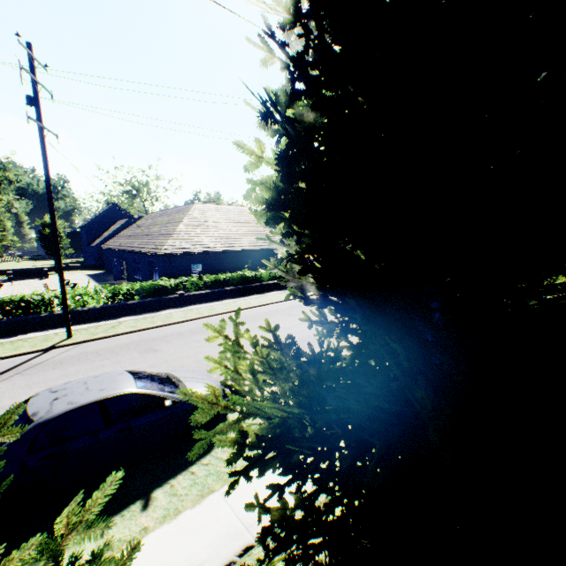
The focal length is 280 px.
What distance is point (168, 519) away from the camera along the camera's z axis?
4.55 metres

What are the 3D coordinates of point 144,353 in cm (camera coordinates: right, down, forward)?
(-557, 283, 1139)

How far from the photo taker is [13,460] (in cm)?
442

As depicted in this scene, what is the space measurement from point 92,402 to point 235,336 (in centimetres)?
362

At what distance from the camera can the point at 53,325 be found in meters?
14.7

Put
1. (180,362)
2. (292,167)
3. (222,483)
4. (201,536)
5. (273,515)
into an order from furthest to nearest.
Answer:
(180,362) > (222,483) > (201,536) > (273,515) > (292,167)

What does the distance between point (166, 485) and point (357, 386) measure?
4.54 m

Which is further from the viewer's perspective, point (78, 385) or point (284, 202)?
point (78, 385)

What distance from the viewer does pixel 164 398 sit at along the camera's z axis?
5902 mm

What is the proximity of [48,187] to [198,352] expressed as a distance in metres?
9.37

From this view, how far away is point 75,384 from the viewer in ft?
19.0

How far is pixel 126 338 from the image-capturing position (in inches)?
519

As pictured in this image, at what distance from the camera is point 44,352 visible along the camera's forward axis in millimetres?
11648

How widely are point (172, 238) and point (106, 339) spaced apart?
10.8 m

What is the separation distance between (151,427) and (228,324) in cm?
950

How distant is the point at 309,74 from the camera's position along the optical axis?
2.53 m

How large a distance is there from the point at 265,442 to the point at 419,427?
1.30m

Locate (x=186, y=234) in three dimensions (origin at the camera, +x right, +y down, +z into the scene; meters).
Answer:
(-7.88, -3.92, 23.02)

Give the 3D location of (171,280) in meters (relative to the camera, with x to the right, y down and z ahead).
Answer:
(-7.73, -0.15, 19.56)

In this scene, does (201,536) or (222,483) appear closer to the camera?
(201,536)

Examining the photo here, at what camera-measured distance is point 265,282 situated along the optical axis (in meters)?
23.4

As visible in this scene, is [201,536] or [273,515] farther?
[201,536]

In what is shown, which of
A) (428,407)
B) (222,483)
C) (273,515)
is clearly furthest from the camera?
(222,483)
